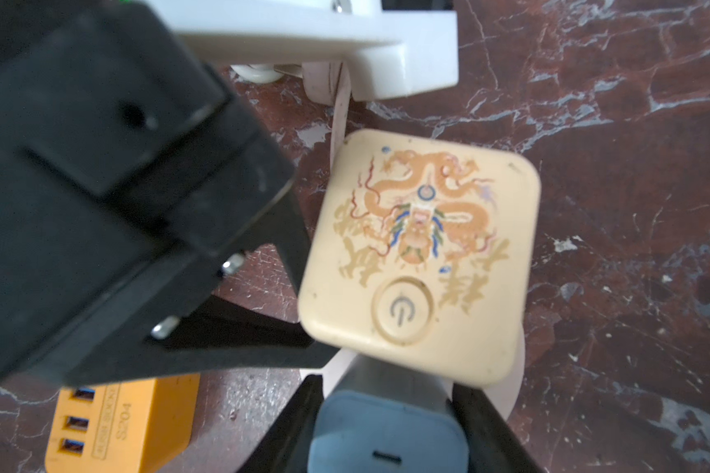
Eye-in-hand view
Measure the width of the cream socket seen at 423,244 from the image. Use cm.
5.8
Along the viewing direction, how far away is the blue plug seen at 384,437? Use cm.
7.4
